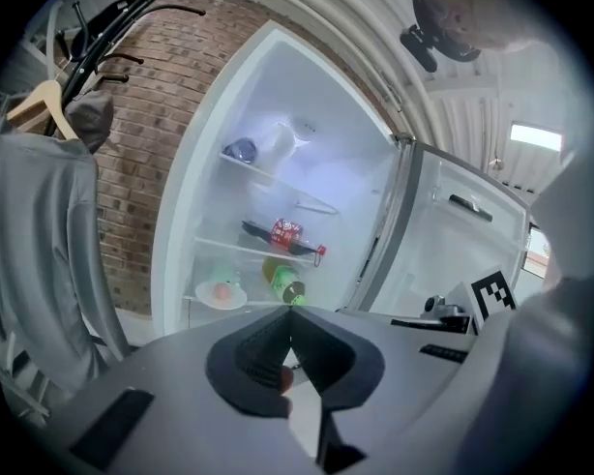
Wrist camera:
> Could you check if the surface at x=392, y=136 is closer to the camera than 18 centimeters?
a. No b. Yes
a. No
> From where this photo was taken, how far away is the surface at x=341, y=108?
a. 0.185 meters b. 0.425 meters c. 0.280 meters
c. 0.280 meters
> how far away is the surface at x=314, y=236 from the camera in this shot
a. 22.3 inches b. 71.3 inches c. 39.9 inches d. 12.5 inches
a. 22.3 inches
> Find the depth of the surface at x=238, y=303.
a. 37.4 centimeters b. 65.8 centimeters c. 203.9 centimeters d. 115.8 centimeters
a. 37.4 centimeters
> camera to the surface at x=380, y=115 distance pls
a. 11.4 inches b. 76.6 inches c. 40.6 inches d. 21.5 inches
a. 11.4 inches
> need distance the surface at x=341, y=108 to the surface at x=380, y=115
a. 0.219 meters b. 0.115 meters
b. 0.115 meters
